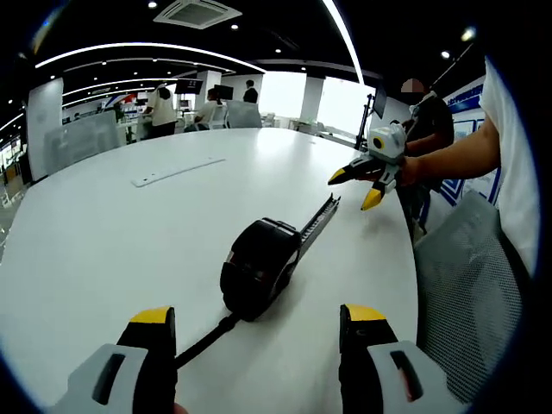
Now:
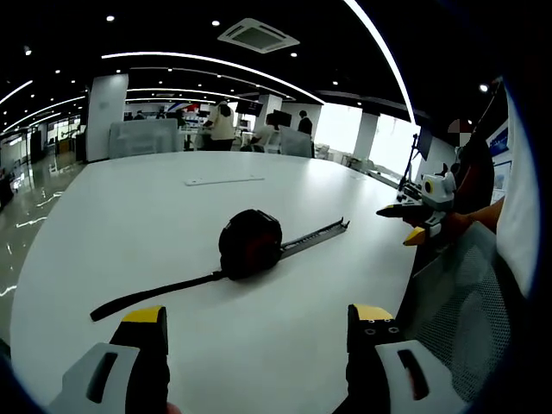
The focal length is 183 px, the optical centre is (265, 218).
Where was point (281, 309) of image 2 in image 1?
[322, 334]
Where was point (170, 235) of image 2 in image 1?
[137, 272]
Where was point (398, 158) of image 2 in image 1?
[348, 117]
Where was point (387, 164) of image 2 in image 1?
[337, 124]
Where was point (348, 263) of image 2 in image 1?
[358, 248]
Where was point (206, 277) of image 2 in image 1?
[216, 329]
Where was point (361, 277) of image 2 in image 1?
[375, 261]
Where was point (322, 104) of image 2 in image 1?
[263, 73]
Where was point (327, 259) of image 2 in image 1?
[336, 249]
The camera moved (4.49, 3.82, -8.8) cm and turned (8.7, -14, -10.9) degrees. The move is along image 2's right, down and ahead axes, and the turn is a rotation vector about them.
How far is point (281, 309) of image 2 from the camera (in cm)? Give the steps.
In image 1: (322, 334)
Lens distortion: too large to triangulate
Depth ≈ 20.3 cm
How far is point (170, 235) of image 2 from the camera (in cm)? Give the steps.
In image 1: (137, 272)
Lens distortion: too large to triangulate
Depth ≈ 28.5 cm
